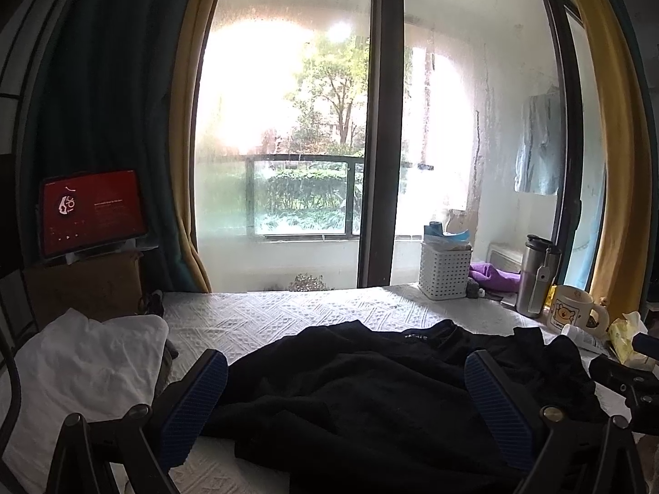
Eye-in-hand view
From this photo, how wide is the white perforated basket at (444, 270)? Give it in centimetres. About 11.3 centimetres.
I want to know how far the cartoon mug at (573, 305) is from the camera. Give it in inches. Roughly 15.9 inches from the viewpoint.
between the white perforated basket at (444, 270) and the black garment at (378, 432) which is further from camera The farther one is the white perforated basket.
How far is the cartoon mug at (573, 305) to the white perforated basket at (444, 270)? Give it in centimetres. Roughly 29.1 centimetres.
